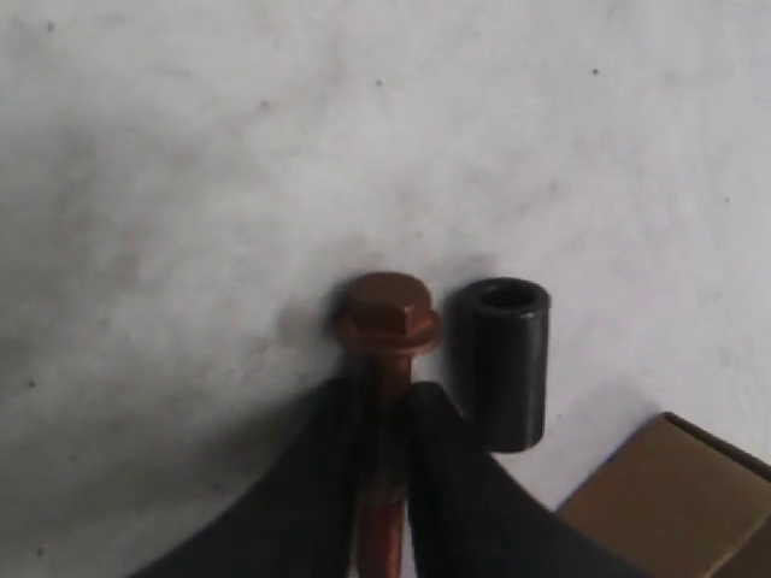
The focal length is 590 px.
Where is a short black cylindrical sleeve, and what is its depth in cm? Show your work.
Location: (505, 360)
Opposite edges: (502, 278), (502, 450)
Apparent size = 450 - 278 = 172 px
True size ~ 3.4 cm
Depth = focal length * true size / apparent size = 590 * 3.4 / 172 = 11.7 cm
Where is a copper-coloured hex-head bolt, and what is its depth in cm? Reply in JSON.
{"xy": [383, 317], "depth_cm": 10.0}
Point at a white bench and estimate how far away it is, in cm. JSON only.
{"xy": [181, 145], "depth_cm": 8.6}
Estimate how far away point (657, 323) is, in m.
0.149
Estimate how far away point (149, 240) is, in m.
0.087
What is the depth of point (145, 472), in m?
0.098
